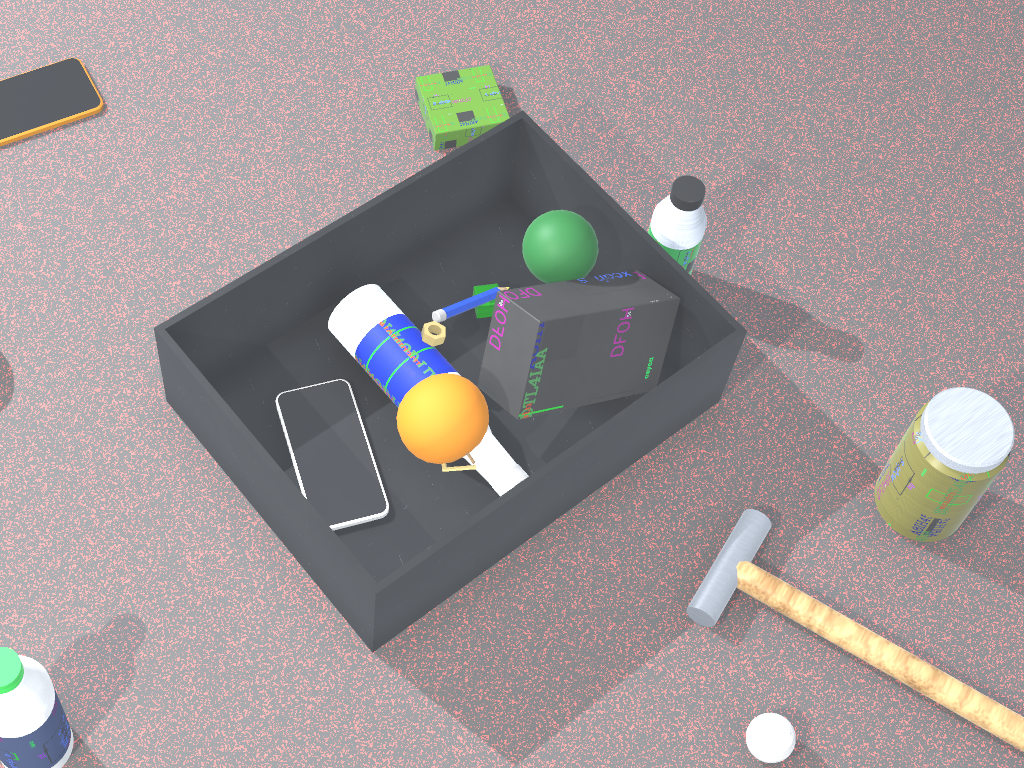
camera depth of the jar near (944, 464): 1.3 m.
depth reading for the nut near (435, 330): 1.4 m.
lens-to-box near (576, 342) distance: 1.4 m.
camera range to the spot at pixel (615, 463): 1.4 m.
